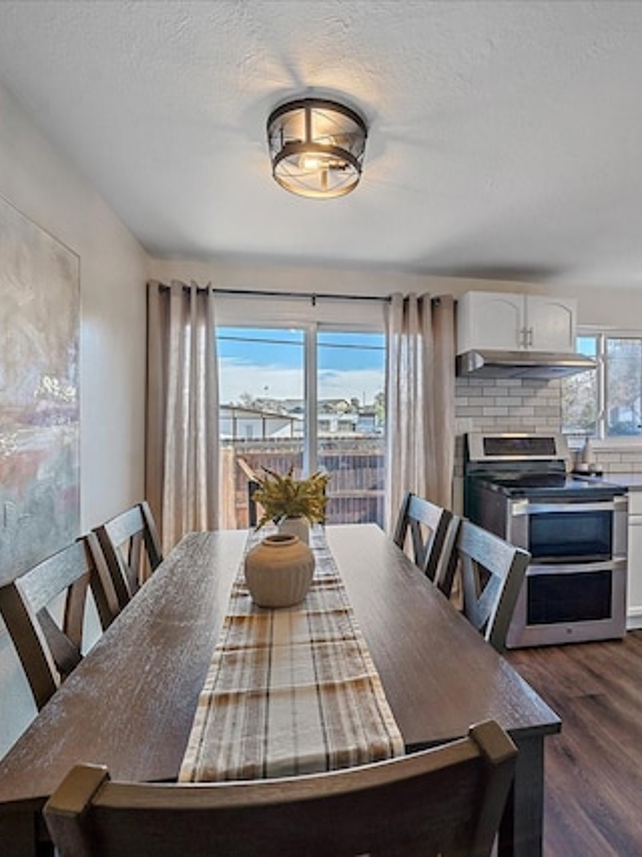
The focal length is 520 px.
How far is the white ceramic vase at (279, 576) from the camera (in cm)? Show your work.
Opposite edges: (279, 533), (279, 608)
Real size ≈ 18.9 cm
Size in pixels = 608 − 533 = 75 px
Distance = focal length × real size / size in pixels = 520 × 18.9 / 75 = 131.0 cm
